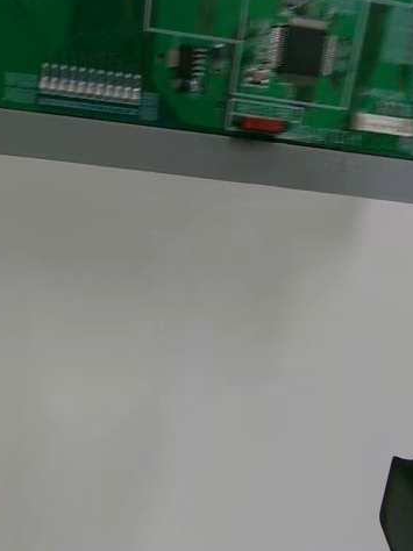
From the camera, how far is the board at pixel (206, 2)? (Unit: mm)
92 mm
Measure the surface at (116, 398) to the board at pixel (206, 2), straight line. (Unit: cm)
22.0 cm
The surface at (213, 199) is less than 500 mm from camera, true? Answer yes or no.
yes
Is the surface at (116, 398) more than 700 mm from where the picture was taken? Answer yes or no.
no
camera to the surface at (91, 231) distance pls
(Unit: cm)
23.3 cm
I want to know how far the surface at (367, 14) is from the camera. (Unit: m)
0.096 m
